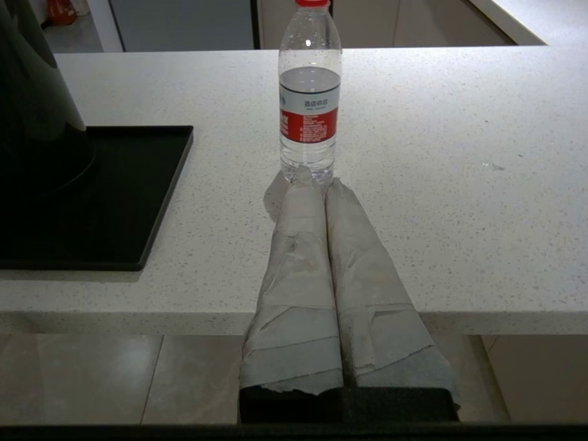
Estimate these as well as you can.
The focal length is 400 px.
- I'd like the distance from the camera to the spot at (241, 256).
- 392 millimeters
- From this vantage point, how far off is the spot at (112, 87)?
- 661 millimeters
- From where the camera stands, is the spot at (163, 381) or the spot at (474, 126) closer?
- The spot at (474, 126)
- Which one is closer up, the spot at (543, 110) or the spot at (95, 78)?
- The spot at (543, 110)
